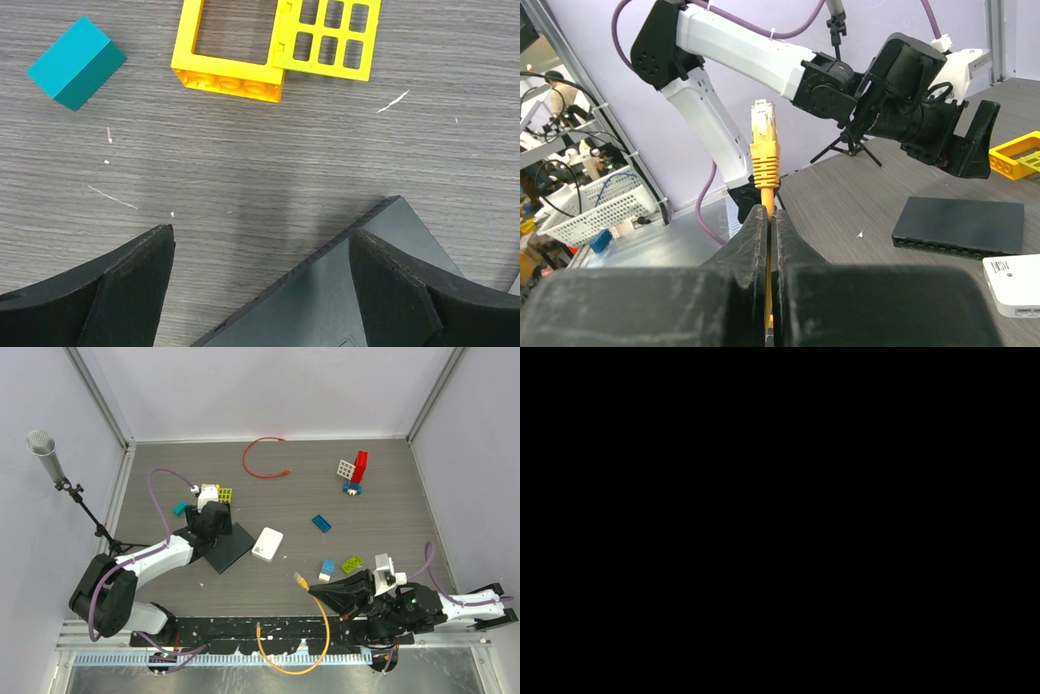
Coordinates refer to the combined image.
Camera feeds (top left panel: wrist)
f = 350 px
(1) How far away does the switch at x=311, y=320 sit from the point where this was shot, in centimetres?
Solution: I'd estimate 18.8 cm.
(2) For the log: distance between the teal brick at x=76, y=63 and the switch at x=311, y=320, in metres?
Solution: It comes to 0.201 m.
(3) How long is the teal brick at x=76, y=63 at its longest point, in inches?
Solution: 2.0 in, roughly.
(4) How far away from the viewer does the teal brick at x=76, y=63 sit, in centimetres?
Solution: 20.4 cm or so.
